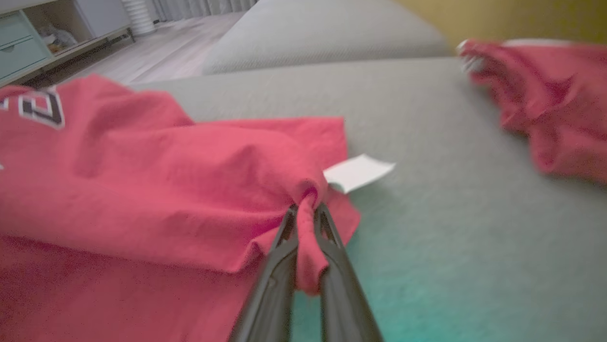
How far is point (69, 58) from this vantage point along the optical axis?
1.939 m

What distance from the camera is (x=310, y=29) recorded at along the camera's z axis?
0.531 meters

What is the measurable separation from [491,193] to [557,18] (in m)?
0.451

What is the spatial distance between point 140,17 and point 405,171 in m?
3.467

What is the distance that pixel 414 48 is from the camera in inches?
18.78

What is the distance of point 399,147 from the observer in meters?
0.159

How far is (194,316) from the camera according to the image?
9.1 centimetres

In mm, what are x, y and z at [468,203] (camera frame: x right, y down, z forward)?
(87, 17, 123)

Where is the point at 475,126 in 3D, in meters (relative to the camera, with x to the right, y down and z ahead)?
(0.124, -0.032, 0.171)

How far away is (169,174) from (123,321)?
0.071 meters

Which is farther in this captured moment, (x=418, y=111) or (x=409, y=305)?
(x=418, y=111)

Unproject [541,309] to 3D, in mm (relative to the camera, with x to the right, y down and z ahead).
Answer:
(95, 54, 84)

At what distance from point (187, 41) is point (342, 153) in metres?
2.612

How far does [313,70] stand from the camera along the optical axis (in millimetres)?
291

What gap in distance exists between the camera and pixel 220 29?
8.077ft

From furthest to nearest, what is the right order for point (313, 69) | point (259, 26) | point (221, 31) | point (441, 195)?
1. point (221, 31)
2. point (259, 26)
3. point (313, 69)
4. point (441, 195)

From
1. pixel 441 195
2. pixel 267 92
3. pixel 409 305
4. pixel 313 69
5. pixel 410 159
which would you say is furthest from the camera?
pixel 313 69

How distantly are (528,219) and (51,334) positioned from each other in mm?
227

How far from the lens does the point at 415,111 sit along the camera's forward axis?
0.629 ft

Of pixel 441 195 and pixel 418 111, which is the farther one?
pixel 418 111

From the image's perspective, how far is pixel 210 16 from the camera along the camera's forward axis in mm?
3138

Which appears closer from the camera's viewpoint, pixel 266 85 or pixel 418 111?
pixel 418 111

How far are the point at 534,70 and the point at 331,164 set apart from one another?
137mm
